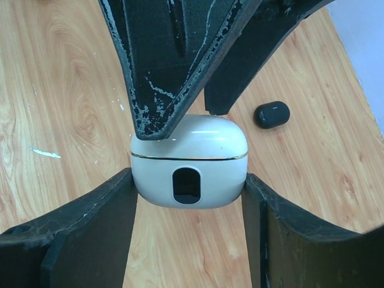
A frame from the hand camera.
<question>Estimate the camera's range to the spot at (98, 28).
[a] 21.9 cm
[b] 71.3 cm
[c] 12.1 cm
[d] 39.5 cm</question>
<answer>d</answer>
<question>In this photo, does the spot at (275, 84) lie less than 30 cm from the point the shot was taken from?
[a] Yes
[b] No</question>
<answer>b</answer>
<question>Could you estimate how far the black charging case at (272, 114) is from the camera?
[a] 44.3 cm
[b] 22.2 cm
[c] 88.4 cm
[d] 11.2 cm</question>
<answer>a</answer>
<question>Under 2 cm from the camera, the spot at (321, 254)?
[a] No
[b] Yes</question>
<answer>a</answer>
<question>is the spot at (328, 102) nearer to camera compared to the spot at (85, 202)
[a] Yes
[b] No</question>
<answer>b</answer>
